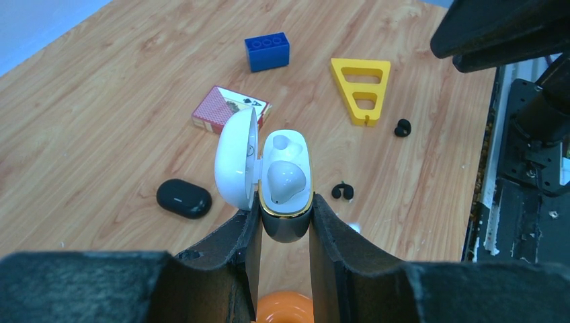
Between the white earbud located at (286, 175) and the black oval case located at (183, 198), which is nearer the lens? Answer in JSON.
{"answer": "white earbud"}
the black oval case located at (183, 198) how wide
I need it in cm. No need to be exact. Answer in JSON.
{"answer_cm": 4}
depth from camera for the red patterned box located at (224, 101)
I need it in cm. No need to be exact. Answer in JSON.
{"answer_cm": 41}
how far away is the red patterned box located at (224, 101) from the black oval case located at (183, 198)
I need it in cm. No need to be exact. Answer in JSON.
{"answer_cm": 15}
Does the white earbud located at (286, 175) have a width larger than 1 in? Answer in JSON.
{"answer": false}
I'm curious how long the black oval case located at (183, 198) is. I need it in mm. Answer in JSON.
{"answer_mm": 65}
